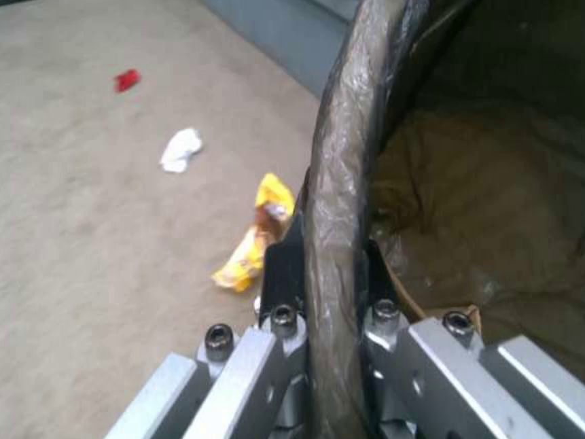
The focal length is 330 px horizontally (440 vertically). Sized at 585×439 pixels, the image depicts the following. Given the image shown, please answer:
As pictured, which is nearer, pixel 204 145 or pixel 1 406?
pixel 1 406

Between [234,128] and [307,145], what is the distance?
16.8cm

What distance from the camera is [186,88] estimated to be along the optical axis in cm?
84.7

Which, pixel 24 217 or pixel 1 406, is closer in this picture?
pixel 1 406

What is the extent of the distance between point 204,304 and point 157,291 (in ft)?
0.25

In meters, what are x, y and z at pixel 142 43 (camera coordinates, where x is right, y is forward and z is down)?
(-0.444, 0.994, -0.391)

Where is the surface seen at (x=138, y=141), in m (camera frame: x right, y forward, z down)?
(-0.331, 0.722, -0.126)

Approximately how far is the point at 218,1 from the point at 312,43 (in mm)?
419

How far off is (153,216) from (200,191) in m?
0.09

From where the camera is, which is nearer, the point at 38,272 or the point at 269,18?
the point at 38,272

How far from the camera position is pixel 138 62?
92.6cm

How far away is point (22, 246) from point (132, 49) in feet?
1.92

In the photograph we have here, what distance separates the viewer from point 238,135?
2.420ft

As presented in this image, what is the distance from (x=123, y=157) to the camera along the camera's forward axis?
690 millimetres

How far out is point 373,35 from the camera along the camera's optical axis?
111mm

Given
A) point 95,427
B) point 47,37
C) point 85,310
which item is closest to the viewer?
point 95,427

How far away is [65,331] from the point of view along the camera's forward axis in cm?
46.3

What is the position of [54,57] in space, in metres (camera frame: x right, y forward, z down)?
(-0.670, 0.941, -0.343)

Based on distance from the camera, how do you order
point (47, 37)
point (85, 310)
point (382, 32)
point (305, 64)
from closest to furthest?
point (382, 32), point (85, 310), point (305, 64), point (47, 37)

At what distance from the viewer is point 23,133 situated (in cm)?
73.7

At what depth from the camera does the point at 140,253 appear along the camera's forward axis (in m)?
0.55

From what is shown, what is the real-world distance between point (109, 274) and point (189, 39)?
0.68m

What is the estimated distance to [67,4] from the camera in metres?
1.17
